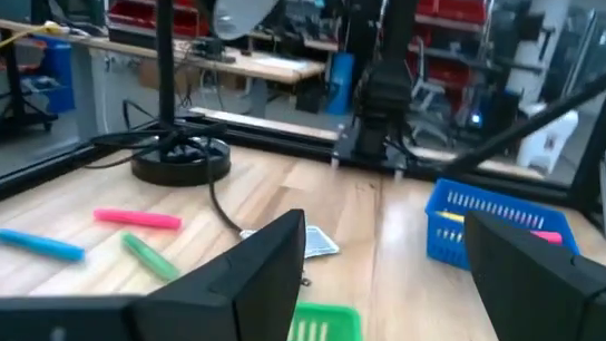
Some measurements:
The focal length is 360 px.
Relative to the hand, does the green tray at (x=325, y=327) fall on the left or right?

left

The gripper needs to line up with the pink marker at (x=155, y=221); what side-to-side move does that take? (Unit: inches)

left 8.5 inches

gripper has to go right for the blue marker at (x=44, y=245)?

no

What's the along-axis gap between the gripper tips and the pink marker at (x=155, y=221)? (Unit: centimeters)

about 22.7 centimeters

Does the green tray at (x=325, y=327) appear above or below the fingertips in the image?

below

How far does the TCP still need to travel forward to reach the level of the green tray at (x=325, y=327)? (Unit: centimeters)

about 7.9 centimeters

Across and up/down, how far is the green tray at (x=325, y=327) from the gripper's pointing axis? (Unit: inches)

left 1.1 inches, down 4.6 inches

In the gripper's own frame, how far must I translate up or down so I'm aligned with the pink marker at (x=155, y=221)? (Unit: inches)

down 4.9 inches

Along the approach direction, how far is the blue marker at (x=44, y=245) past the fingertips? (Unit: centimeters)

about 16.5 centimeters

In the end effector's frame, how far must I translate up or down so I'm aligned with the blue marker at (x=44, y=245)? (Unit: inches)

down 4.5 inches

